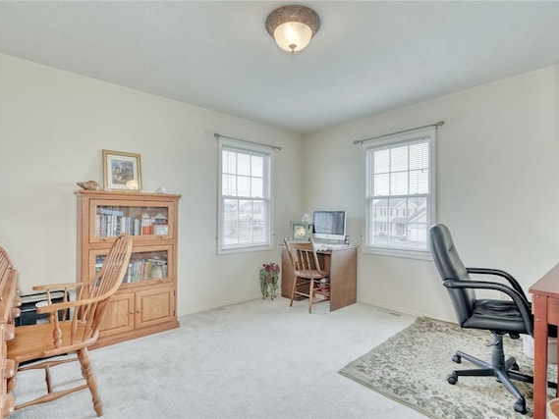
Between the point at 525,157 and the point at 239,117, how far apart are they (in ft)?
10.6

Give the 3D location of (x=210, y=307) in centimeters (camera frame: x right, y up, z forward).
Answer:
(-86, -123, 381)

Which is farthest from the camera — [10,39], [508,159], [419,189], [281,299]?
[281,299]

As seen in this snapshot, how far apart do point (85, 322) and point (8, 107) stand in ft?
6.52

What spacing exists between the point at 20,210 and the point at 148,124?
1.44m

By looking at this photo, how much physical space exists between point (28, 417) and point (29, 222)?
5.15ft

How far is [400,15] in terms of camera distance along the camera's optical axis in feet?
6.58

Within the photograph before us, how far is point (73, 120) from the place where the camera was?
2855 millimetres

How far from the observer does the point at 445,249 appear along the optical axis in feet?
7.10

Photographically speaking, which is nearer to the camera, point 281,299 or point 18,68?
point 18,68

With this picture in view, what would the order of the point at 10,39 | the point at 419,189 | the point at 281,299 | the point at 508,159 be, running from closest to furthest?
the point at 10,39 → the point at 508,159 → the point at 419,189 → the point at 281,299

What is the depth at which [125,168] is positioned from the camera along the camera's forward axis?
10.3ft

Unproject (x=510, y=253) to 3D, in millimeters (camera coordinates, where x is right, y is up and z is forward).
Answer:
(2252, -431, 2982)

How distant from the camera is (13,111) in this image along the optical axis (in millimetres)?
2559

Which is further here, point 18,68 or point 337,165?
point 337,165

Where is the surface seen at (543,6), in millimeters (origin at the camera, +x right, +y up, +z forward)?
(1672, 1287, 1936)

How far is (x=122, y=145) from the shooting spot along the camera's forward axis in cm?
315

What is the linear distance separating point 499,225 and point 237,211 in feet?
9.85

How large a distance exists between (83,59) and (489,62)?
11.5 ft

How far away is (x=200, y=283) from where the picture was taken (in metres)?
3.74

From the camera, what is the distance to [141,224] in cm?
307

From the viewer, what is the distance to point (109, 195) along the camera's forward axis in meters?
2.79
